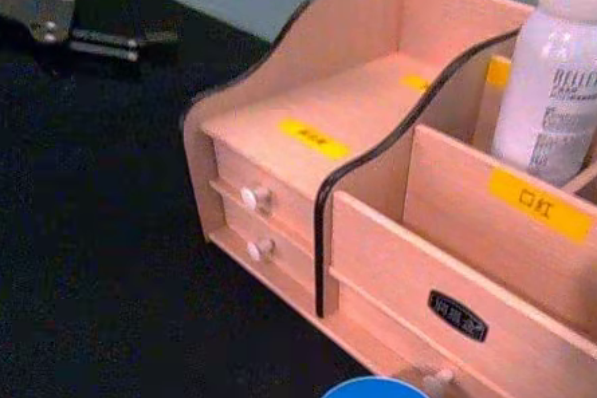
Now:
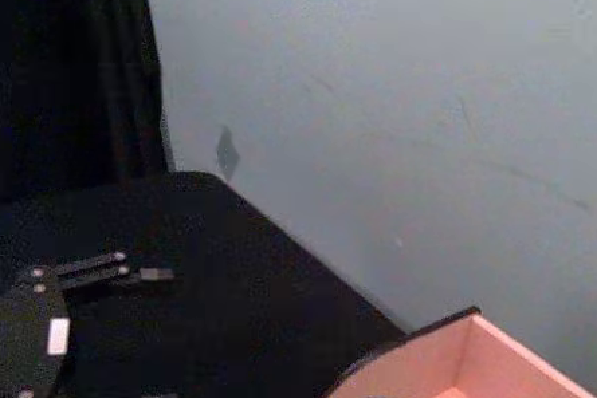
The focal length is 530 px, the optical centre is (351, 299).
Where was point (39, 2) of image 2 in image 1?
out of view
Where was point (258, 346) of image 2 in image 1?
hidden
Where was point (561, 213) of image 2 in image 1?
out of view
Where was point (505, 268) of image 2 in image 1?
out of view
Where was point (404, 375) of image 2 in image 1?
[356, 18]
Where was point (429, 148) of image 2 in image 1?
out of view
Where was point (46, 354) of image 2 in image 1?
out of view
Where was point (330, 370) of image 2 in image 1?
hidden
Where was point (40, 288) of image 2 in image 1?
out of view
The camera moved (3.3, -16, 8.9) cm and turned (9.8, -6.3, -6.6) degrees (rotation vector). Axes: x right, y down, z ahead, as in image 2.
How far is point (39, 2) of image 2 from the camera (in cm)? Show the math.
Same point in image 1: out of view, so can't triangulate
Estimated depth ≈ 67.0 cm
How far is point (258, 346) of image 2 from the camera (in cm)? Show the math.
Same point in image 1: hidden, so can't triangulate
Estimated depth ≈ 46.2 cm
